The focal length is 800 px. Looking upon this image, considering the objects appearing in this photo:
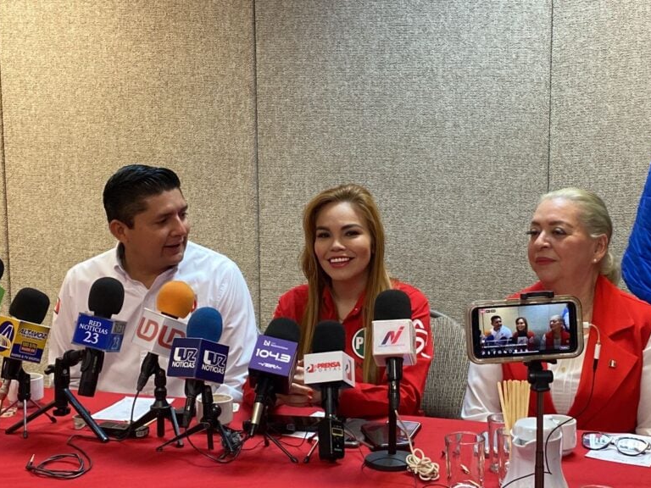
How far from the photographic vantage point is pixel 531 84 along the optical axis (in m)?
3.33

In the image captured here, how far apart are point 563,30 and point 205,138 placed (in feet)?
5.43

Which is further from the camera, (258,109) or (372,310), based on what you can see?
(258,109)

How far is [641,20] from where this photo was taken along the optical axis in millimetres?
3188

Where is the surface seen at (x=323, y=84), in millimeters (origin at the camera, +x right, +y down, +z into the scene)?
(-9, -713, 3588)

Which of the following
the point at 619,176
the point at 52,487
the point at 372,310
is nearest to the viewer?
the point at 52,487

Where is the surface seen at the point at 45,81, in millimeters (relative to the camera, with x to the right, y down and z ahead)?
(-1344, -780, 3926)

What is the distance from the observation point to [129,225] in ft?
9.06

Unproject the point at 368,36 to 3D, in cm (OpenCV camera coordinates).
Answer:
(19, -91, 351)

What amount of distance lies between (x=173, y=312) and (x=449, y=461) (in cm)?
74

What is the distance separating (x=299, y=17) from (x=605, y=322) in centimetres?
208

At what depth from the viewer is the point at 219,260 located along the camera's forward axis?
2874 mm

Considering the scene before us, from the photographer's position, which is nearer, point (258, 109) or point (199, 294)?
point (199, 294)

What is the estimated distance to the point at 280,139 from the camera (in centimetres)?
367

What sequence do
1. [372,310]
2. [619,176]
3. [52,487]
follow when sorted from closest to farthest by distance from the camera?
1. [52,487]
2. [372,310]
3. [619,176]

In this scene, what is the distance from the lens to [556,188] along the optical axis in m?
3.33

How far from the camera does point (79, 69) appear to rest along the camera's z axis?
3.88 m

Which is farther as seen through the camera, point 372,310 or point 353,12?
point 353,12

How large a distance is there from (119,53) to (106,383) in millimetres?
1795

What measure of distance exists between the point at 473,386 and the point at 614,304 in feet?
1.49

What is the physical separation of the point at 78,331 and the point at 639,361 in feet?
4.70

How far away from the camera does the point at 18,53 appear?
155 inches

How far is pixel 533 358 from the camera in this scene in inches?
53.5
